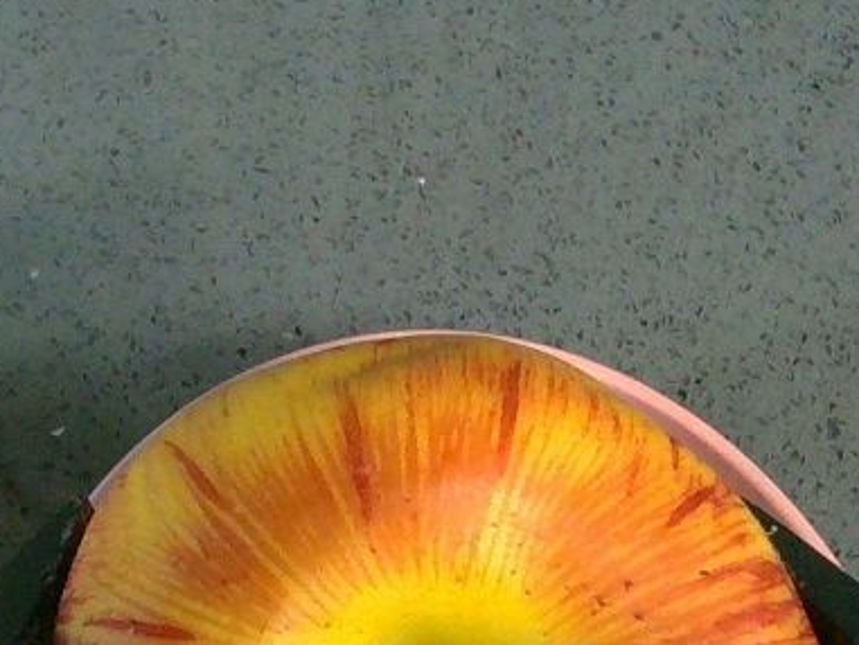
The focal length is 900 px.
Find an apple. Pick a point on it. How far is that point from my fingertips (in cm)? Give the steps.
Where the fingertips would meet: pixel (387, 512), depth ≈ 10.2 cm
Apple: pixel (411, 596), depth ≈ 7.2 cm
Ahead = object depth − fingertip depth = 7.2 − 10.2 = -3.0 cm
Right of the fingertips ≈ -0.1 cm
Down from the fingertips ≈ 0.0 cm
Straight-line distance = √(ahead² + right² + down²) = √((-3.0)² + (-0.1)² + 0.0²) = 3.0 cm
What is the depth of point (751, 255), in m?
0.227
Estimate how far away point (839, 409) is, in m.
0.207
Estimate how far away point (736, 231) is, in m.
0.230
